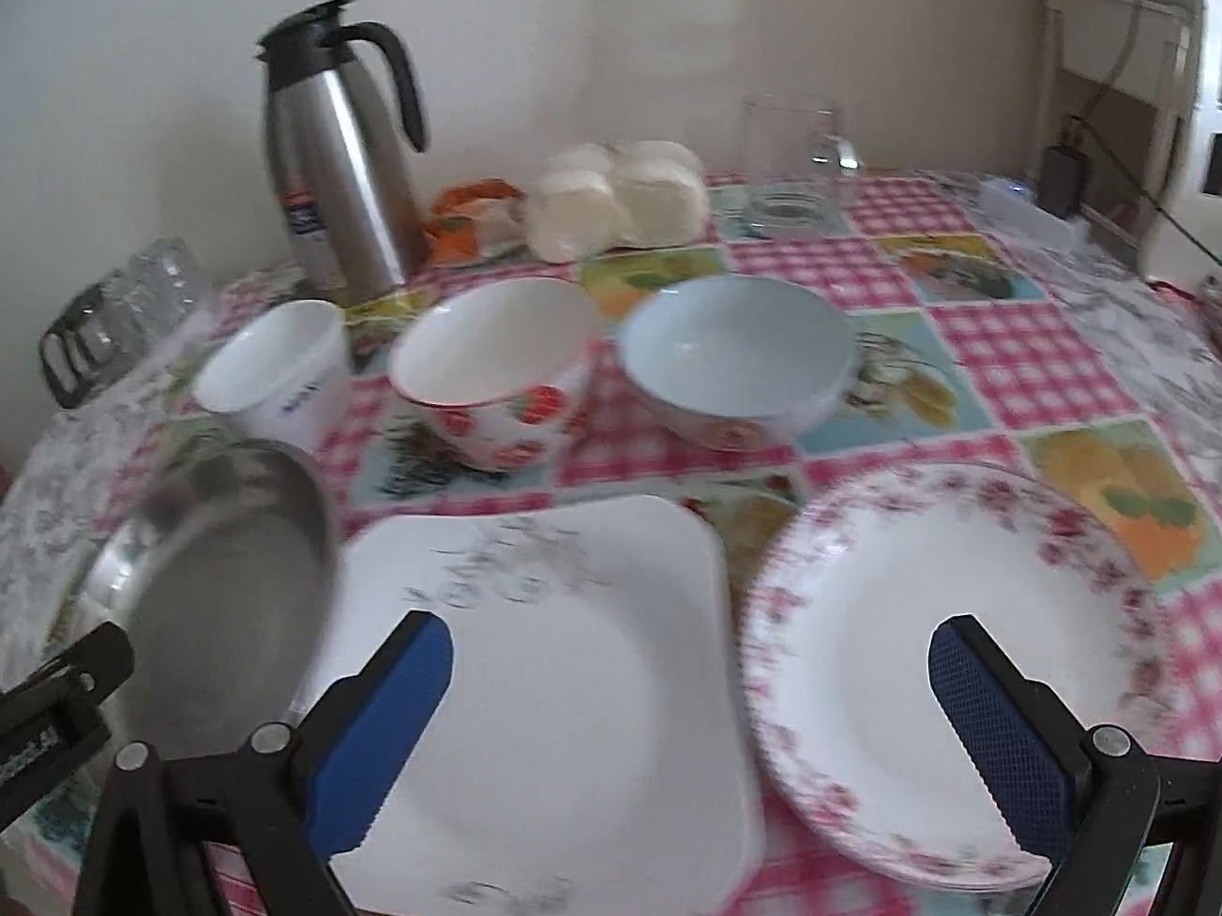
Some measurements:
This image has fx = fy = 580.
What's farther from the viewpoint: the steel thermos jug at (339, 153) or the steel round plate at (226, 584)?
steel thermos jug
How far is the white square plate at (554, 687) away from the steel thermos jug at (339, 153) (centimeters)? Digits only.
44.0
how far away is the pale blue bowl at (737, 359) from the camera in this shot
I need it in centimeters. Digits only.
29.8
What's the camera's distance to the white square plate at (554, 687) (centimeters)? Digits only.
20.4
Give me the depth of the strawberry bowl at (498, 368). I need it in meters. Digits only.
0.332
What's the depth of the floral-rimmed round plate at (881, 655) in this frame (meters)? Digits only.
0.206
